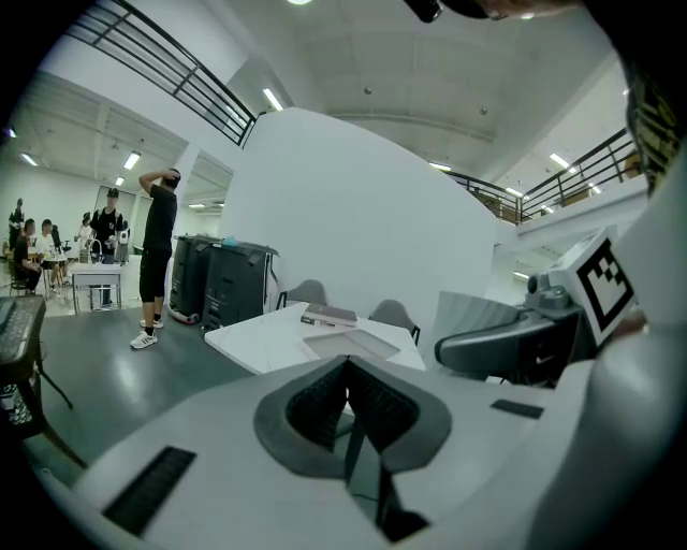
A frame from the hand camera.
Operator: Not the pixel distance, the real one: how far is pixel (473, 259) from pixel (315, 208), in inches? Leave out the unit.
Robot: 76.1
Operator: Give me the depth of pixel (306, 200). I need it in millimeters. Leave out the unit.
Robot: 1904
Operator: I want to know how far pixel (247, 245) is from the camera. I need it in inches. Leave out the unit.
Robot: 53.9
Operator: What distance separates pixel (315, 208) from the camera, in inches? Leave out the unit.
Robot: 74.0
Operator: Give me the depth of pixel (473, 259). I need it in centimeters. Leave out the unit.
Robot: 150.5
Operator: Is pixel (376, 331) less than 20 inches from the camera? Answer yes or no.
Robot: No
